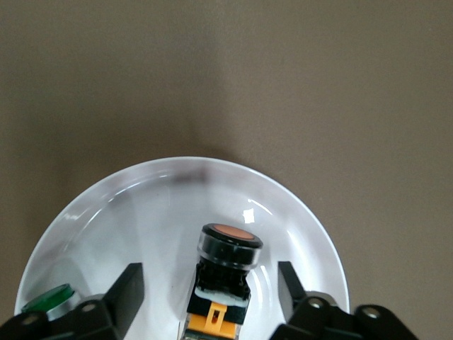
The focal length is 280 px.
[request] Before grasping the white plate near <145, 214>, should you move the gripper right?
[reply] no
